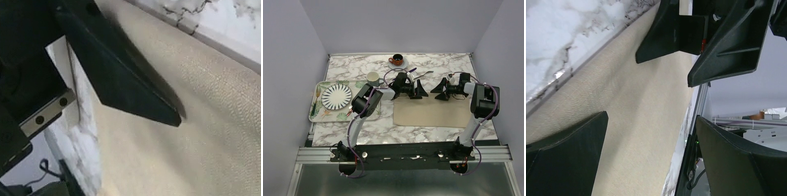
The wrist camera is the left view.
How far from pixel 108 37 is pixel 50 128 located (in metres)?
0.646

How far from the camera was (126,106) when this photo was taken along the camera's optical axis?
0.813 feet

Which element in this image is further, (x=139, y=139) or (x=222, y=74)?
(x=139, y=139)

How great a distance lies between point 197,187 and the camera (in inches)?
8.77

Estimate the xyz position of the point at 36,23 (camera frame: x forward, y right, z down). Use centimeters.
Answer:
(24.4, -5.4, -4.3)

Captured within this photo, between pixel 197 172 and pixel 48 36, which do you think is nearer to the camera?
pixel 197 172

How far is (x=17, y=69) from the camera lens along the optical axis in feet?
0.848

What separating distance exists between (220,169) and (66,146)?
0.547 meters

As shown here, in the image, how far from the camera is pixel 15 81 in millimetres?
258

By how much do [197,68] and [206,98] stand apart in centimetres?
1.4

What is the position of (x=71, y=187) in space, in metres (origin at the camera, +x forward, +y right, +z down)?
(0.730, -0.108, 0.167)

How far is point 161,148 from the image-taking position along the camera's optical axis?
26.4 centimetres

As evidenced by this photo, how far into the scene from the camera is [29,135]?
25.8 cm

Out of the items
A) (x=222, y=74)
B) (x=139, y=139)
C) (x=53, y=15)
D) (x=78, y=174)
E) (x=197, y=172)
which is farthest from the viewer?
(x=78, y=174)

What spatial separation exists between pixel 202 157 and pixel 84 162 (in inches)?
15.40

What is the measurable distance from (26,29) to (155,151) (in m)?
0.114

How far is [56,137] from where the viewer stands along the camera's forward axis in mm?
800

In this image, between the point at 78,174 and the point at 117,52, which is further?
the point at 78,174

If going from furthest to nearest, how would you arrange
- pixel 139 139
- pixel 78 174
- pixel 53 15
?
pixel 78 174
pixel 139 139
pixel 53 15

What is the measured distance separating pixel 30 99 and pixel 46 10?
0.059m

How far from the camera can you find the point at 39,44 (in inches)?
9.71

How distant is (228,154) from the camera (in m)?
0.180

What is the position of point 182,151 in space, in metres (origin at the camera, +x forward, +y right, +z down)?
(0.230, 0.031, 0.032)
